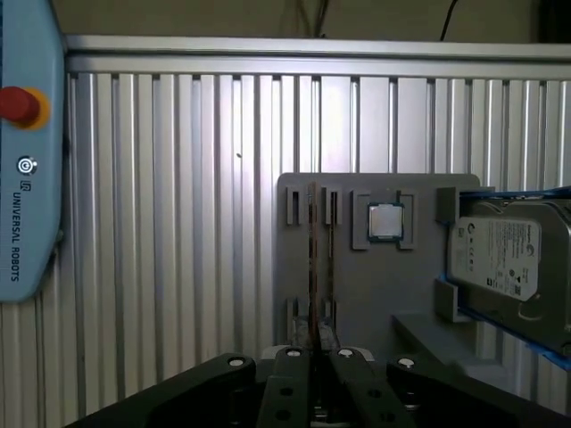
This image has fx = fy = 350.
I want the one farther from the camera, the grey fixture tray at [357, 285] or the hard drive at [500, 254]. The grey fixture tray.
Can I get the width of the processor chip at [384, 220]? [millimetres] Approx. 32 millimetres.
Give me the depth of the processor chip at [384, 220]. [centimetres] Approx. 34.0 centimetres.
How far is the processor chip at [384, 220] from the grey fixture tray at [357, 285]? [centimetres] Approx. 7.1 centimetres.
